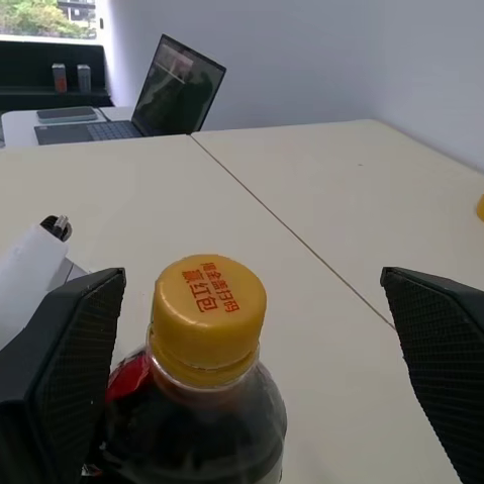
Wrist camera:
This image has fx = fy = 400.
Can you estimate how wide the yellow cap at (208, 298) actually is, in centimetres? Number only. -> 2.2
